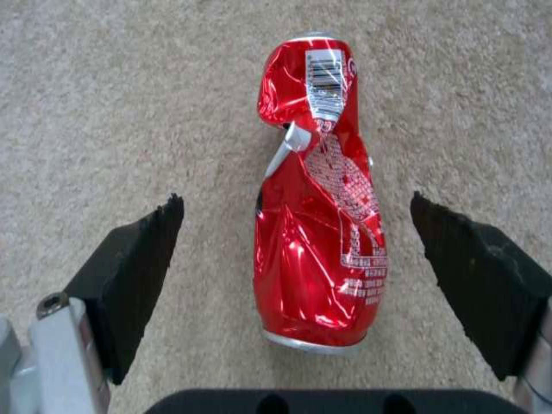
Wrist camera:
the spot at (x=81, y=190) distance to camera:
18.3 cm
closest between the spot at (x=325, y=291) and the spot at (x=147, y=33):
The spot at (x=325, y=291)
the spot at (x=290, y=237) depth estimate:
12.1 cm
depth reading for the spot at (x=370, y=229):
12.5 cm
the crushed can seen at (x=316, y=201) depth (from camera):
12.3 cm
